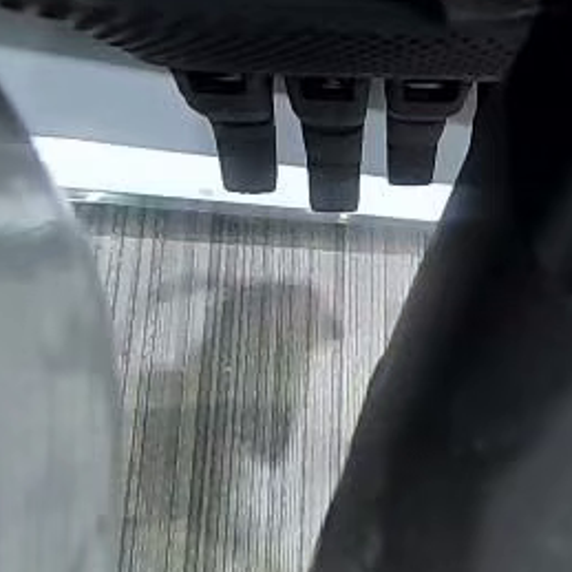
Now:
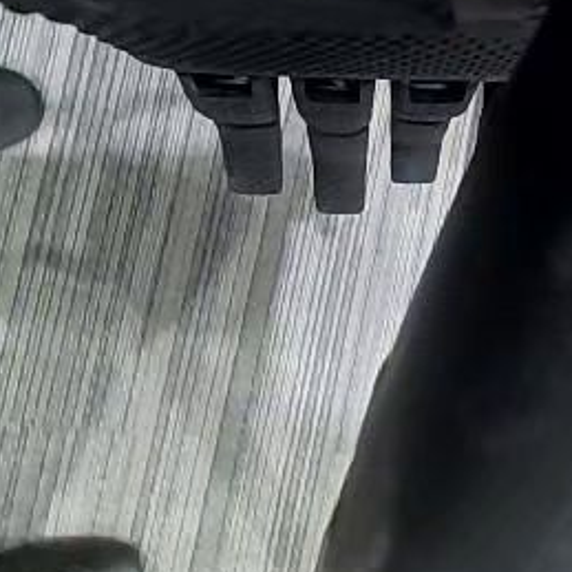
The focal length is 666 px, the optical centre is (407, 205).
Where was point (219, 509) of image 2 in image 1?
out of view
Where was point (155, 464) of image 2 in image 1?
out of view
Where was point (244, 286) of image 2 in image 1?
hidden
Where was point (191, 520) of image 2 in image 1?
out of view
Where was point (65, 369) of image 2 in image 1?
out of view
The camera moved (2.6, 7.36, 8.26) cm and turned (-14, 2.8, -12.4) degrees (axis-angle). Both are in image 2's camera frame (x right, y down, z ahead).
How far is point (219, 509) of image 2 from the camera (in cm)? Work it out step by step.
Match in image 1: out of view, so can't triangulate
Depth by eye: about 62.1 cm
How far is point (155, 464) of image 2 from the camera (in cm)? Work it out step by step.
Match in image 1: out of view, so can't triangulate
Depth by eye: about 59.6 cm
